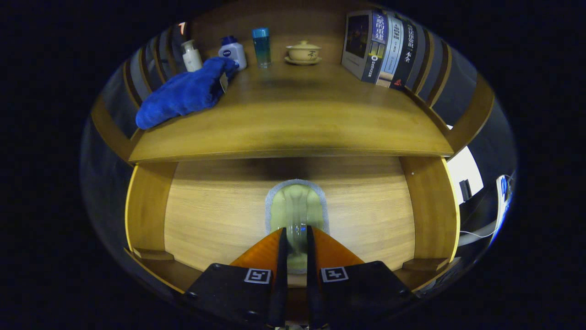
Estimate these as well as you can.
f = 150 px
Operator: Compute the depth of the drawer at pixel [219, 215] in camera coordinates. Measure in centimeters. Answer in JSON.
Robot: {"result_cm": 22.4}
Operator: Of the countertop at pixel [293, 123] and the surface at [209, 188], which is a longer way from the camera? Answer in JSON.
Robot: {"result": "surface at [209, 188]"}
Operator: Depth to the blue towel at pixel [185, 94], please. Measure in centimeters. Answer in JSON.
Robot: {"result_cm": 13.0}
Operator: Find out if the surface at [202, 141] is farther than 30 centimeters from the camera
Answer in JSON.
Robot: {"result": false}
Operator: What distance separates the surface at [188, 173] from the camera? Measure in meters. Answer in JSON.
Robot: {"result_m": 0.260}
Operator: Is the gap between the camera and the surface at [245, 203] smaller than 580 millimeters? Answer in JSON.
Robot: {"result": true}
